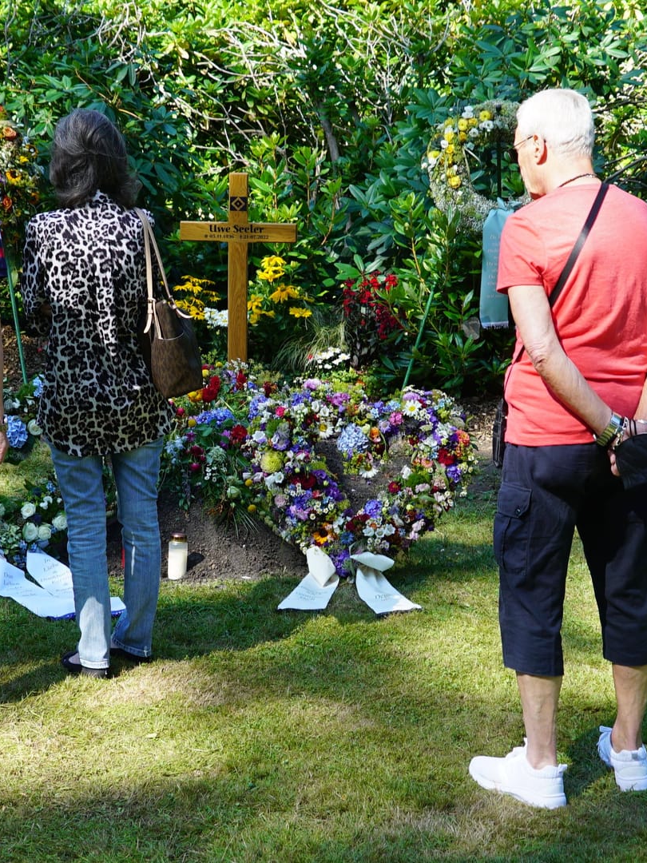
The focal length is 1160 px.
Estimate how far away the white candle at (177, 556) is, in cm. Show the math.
Edges: (178, 532), (177, 580)
Physical size ≈ 19.2 cm
Size in pixels = sqrt((178 - 177)^2 + (580 - 532)^2) = 48 px
Distance = focal length * physical size / size in pixels = 1160 * 19.2 / 48 = 464.0 cm
